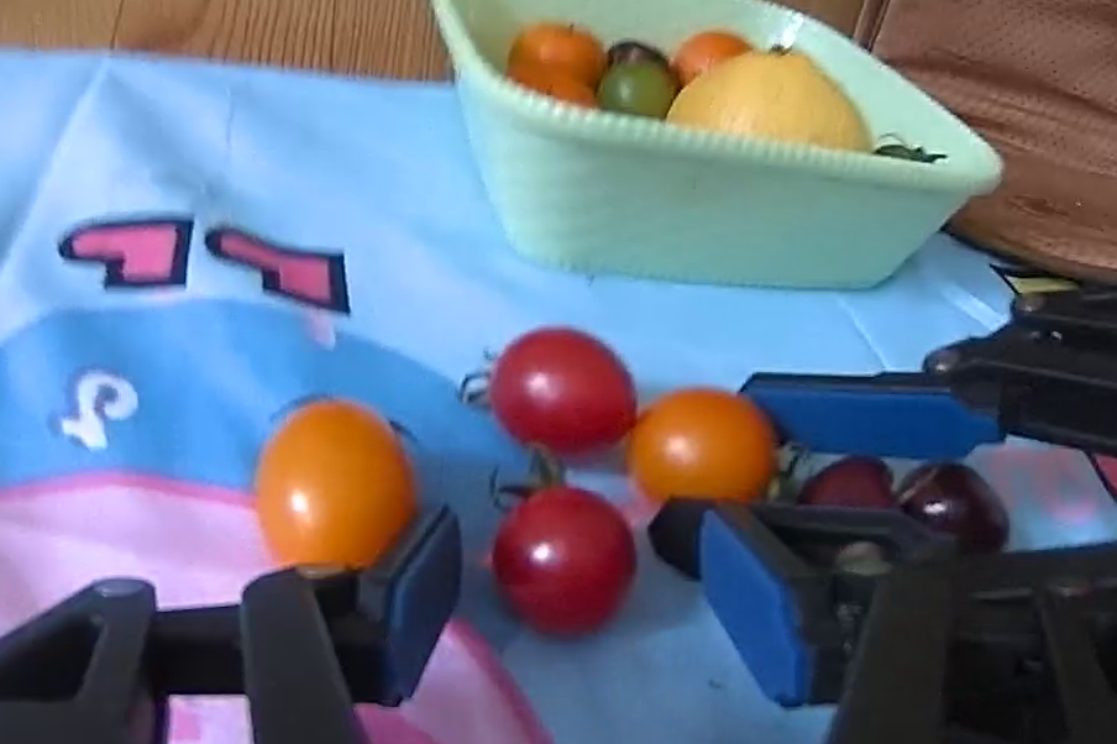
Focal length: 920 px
The span of the red tomato @ (564,553) from edge to edge is 0.025 metres.
The distance between the camera and the red tomato @ (564,553) comes out to 0.151 metres.
Of the yellow fruit and the orange tomato @ (337,486), the camera is farther from the yellow fruit.
